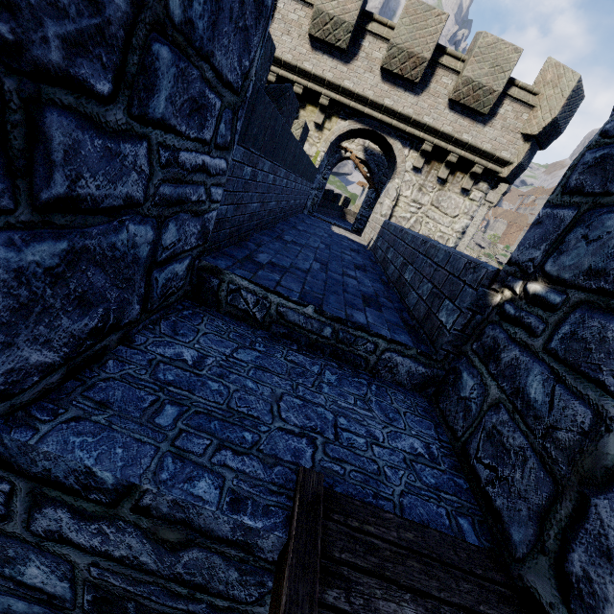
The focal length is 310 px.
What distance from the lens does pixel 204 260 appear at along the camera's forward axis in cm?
312

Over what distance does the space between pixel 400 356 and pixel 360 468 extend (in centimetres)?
141

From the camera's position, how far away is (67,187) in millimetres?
1258

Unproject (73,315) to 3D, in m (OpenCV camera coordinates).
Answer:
(-1.22, 0.04, 1.60)

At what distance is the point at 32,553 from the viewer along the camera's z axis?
5.67 ft

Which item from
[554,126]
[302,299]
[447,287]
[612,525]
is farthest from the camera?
[554,126]

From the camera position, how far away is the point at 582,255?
215cm

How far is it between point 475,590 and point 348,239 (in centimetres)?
956

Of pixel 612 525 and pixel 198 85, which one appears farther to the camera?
pixel 198 85

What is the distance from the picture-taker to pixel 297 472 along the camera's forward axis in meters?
1.84

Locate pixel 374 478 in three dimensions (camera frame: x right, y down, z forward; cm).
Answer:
(45, 114, 205)

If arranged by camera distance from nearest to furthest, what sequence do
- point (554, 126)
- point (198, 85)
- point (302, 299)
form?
point (198, 85), point (302, 299), point (554, 126)

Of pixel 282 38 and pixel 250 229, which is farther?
pixel 282 38

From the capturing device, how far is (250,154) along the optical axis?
343 centimetres

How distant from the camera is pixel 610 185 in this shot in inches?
85.0

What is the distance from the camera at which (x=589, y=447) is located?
1.63 m

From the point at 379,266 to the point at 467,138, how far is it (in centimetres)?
700

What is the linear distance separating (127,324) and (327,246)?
555 cm

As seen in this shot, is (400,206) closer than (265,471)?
No

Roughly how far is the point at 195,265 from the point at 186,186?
37.3 inches

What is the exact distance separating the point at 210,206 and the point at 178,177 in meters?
0.74

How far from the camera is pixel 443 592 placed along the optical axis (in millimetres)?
1532

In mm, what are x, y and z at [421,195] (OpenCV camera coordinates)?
(4408, -4298, 11805)
